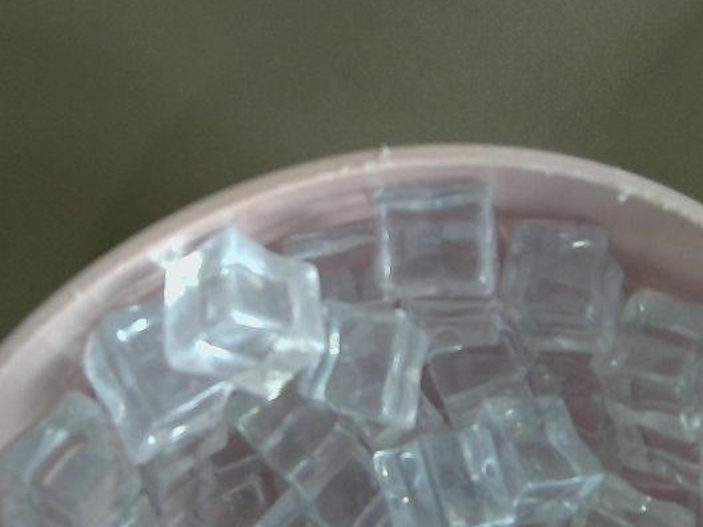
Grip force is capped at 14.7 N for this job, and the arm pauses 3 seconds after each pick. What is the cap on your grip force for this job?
My grip force is capped at 14.7 N.
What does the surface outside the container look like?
It is a plain, dull olive-green surface.
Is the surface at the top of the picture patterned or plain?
Plain, with no clear pattern
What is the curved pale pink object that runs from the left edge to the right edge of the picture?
It is the rim of a round container, such as a bowl or tub.
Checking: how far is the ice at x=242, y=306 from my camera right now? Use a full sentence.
The ice at x=242, y=306 appears at a camera distance of 4.6 in.
